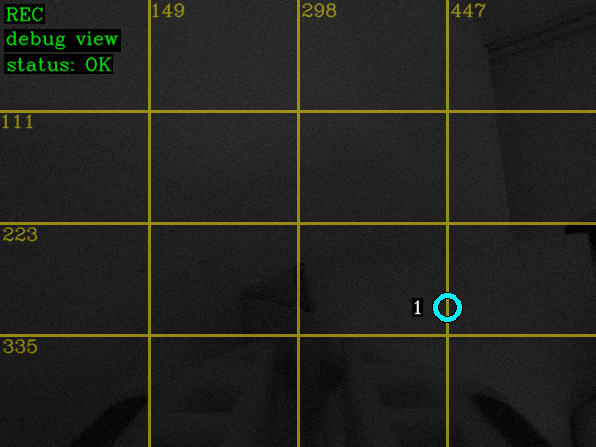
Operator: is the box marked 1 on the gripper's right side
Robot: yes
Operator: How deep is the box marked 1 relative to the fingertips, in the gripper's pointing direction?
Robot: 2.3 cm
